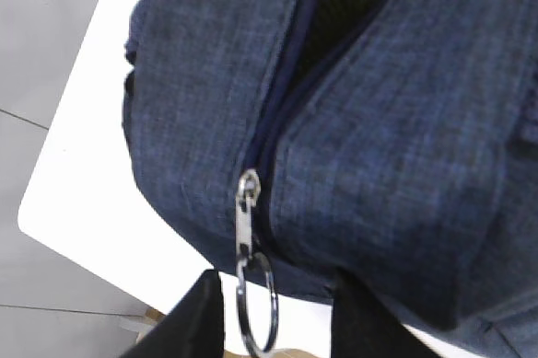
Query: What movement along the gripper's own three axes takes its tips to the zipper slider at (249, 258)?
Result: Left: 0.7 cm; up: 1.0 cm; forward: 0.5 cm.
